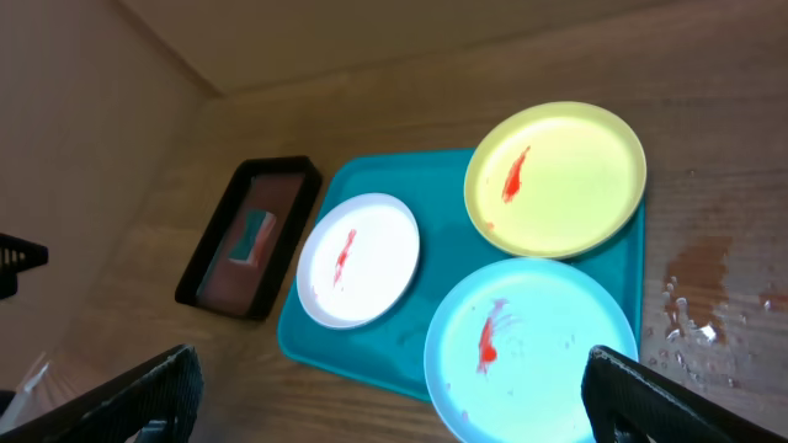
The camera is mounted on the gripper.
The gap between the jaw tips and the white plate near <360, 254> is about forty-five centimetres.
